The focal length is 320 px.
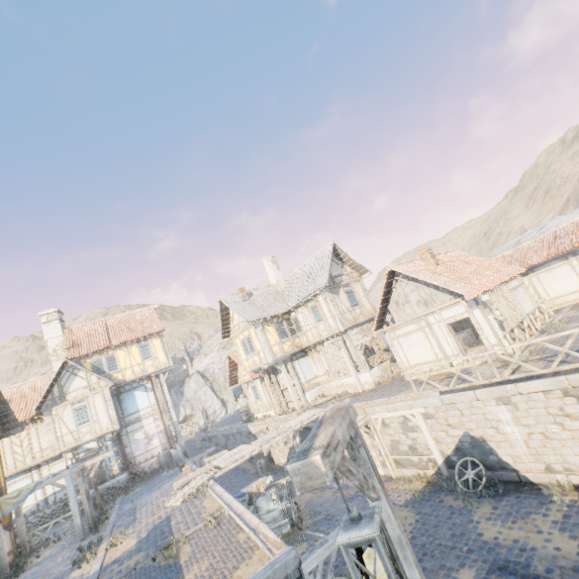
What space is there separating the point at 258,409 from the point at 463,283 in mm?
20617

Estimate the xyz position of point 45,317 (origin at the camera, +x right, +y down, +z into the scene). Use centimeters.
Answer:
(-1971, 226, 2557)

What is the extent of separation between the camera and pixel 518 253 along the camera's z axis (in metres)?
22.1

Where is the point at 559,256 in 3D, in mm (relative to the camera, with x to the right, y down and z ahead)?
(16248, -1946, 19030)

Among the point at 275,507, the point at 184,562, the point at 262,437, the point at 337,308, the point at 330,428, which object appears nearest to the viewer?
the point at 330,428

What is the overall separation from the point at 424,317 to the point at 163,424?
2099 centimetres

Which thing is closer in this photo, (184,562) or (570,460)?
(184,562)

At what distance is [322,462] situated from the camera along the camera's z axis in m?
2.12

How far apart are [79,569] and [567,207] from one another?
8907 cm

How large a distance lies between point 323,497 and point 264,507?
398 cm

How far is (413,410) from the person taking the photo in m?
13.8

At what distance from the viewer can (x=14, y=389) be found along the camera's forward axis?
79.2 feet

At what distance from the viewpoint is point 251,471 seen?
83.5 ft

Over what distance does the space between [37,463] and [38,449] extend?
0.86m

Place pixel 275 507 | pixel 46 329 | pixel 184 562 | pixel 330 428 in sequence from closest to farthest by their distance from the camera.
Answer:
pixel 330 428, pixel 184 562, pixel 275 507, pixel 46 329

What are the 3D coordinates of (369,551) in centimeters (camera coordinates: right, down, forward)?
(52, 171, 211)

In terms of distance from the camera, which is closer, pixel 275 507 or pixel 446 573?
pixel 446 573

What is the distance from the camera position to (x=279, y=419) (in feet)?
74.3

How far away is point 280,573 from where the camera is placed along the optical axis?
657 cm

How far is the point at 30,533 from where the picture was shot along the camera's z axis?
1611 centimetres

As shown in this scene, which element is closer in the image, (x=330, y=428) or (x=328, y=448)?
(x=328, y=448)

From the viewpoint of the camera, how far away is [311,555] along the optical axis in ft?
22.8

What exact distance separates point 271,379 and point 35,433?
1687cm
